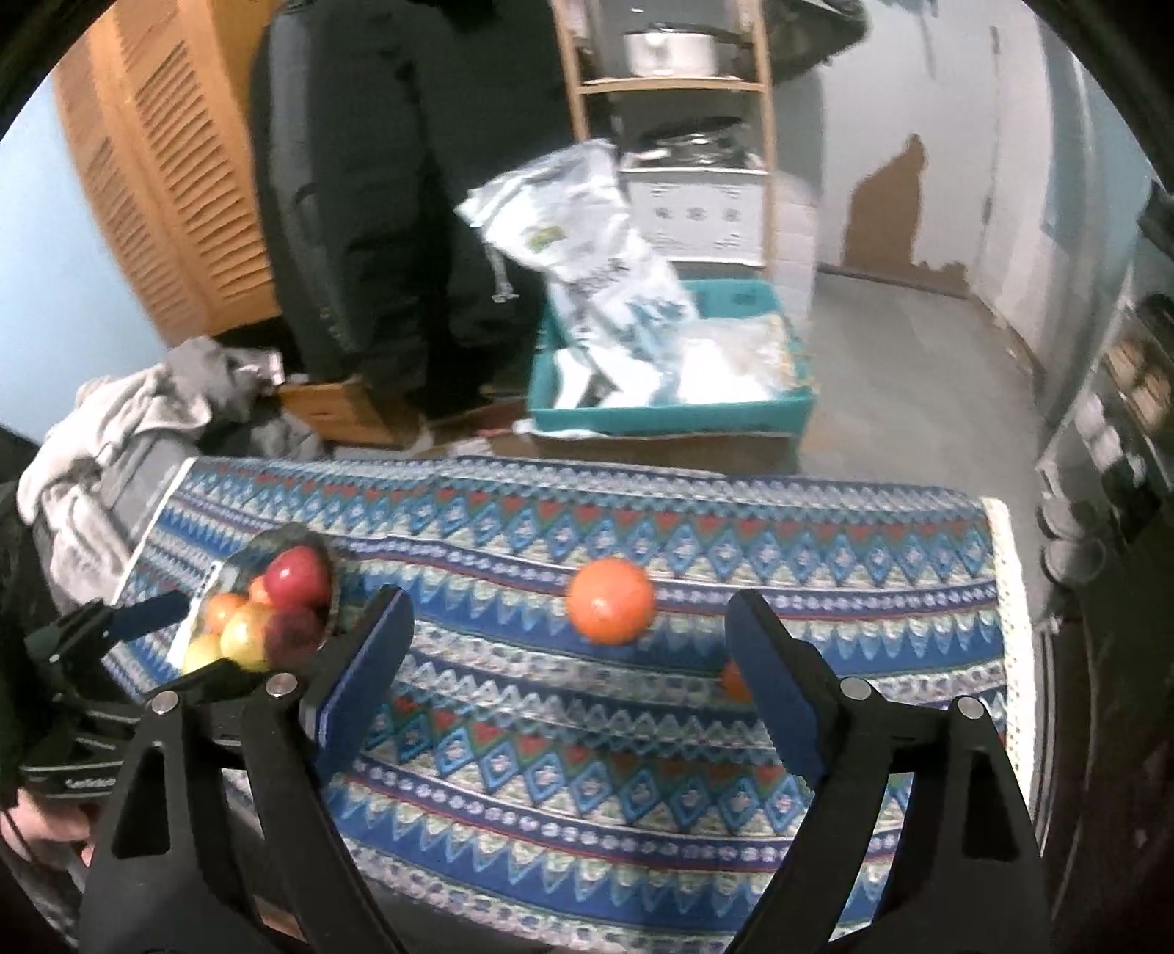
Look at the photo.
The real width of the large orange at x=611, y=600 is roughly 67mm.
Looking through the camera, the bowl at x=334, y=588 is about 347mm away.
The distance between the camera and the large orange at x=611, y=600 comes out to 318mm.
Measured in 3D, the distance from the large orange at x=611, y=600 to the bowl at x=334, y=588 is 235mm.
